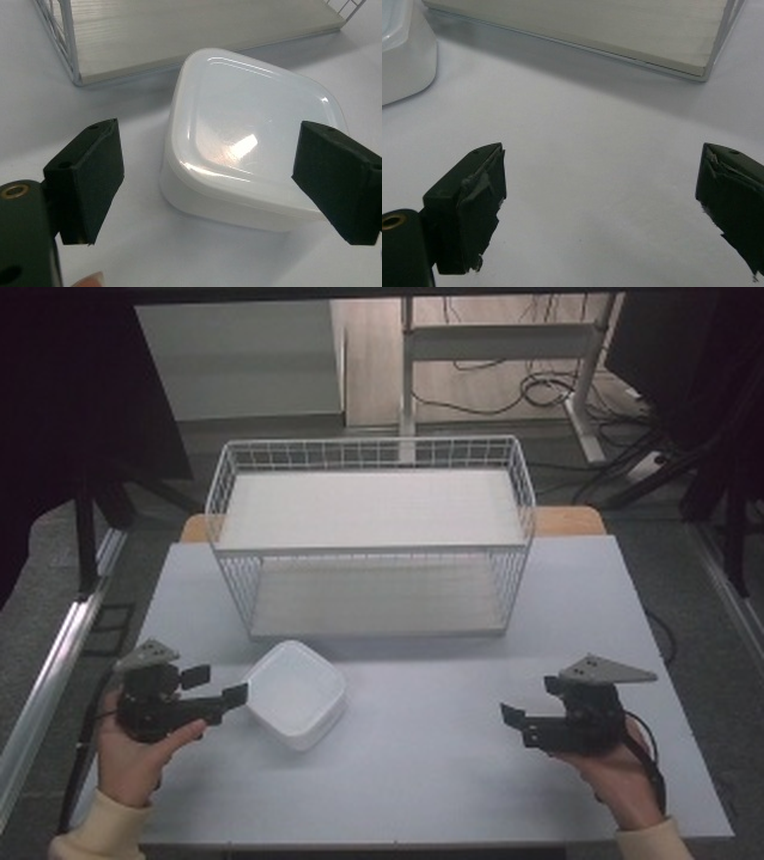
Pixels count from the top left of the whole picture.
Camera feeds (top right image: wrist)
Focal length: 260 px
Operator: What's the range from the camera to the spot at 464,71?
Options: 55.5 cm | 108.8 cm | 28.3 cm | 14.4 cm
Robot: 28.3 cm
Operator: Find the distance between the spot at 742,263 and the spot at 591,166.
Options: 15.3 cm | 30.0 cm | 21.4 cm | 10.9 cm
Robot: 10.9 cm
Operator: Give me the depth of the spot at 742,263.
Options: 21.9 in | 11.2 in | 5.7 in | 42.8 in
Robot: 5.7 in
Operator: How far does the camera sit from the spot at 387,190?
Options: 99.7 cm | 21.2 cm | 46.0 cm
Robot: 21.2 cm
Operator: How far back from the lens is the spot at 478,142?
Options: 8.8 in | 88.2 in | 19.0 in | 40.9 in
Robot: 8.8 in
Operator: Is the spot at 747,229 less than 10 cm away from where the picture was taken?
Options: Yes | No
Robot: Yes
